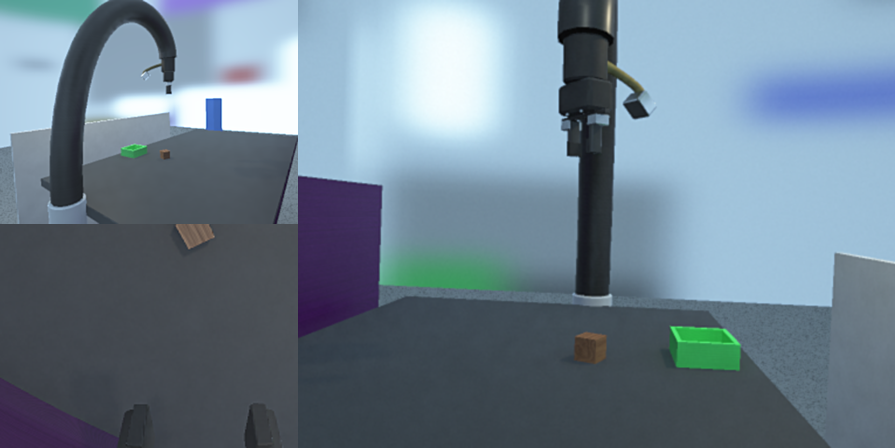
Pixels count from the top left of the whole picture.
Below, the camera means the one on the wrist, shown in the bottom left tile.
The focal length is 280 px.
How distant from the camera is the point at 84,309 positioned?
1.373ft

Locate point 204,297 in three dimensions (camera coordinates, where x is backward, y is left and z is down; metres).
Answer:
(-0.384, -0.077, -0.055)

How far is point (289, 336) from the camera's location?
395mm

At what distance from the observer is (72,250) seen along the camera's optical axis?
1.212ft

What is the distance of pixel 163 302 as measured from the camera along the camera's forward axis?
39.7cm

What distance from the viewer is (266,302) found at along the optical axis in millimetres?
372

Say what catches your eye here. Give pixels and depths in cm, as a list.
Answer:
- cube [195, 228]: 30.2 cm

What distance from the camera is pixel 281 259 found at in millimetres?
334

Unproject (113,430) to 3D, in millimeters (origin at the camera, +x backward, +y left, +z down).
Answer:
(-573, 81, 200)

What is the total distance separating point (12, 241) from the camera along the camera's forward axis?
0.37m

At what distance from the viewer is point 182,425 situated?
1.772 feet

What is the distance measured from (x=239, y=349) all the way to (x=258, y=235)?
183 millimetres
